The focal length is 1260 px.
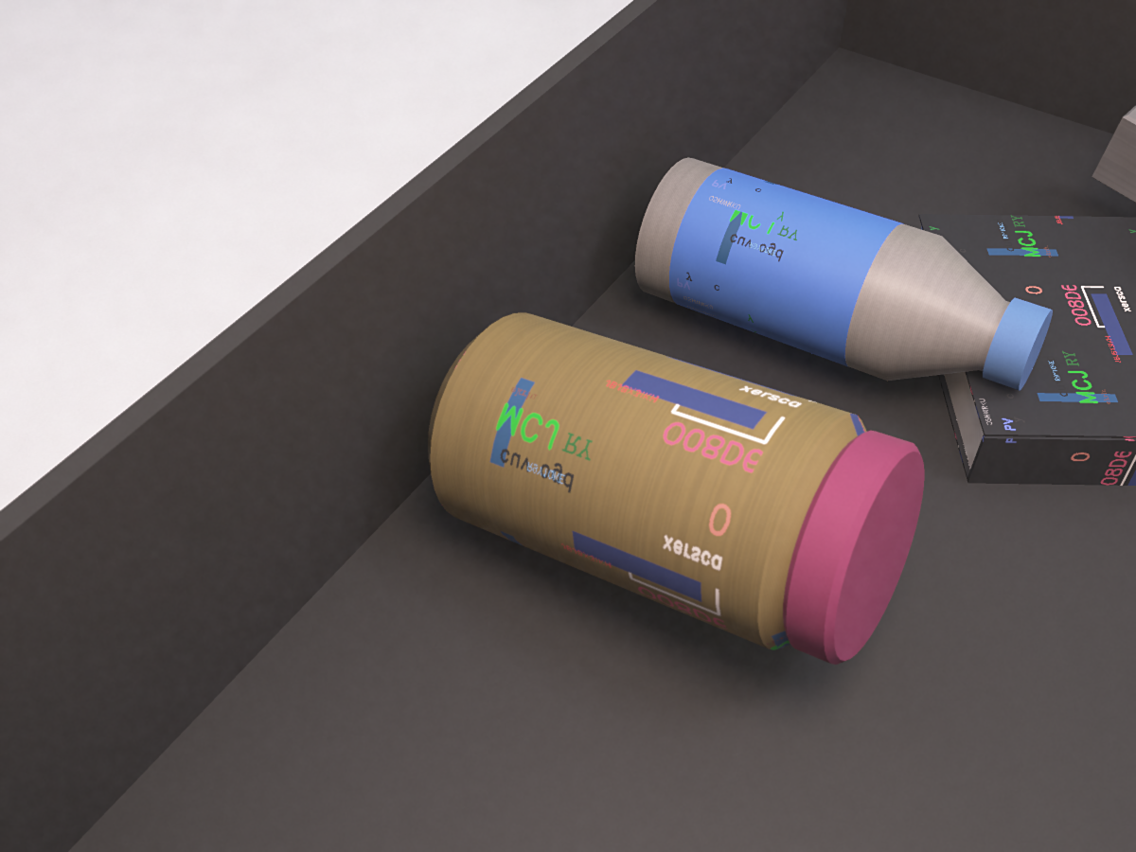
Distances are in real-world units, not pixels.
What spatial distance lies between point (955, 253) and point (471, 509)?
19.7cm

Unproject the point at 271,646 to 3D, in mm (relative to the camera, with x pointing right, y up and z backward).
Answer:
(-95, -70, -400)

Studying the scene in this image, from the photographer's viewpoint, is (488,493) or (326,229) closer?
(488,493)

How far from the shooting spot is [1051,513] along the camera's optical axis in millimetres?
442

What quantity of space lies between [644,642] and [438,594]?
70 mm

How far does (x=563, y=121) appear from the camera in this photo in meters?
0.429

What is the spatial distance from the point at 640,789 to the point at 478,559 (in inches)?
3.86

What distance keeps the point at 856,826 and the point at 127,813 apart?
21.0 centimetres

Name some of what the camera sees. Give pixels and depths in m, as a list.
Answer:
- jar (678,483): 0.344 m

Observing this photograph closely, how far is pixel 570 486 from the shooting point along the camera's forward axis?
0.360m

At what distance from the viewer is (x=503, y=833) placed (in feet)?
1.175

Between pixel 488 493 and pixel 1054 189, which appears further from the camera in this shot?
pixel 1054 189

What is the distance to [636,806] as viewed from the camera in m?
0.364

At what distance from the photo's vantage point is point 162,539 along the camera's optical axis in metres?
0.331

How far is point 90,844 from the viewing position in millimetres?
354

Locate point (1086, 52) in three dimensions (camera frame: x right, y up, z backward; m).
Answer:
(0.242, 0.175, -0.587)

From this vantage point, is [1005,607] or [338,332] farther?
[1005,607]

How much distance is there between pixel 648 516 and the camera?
0.348 meters
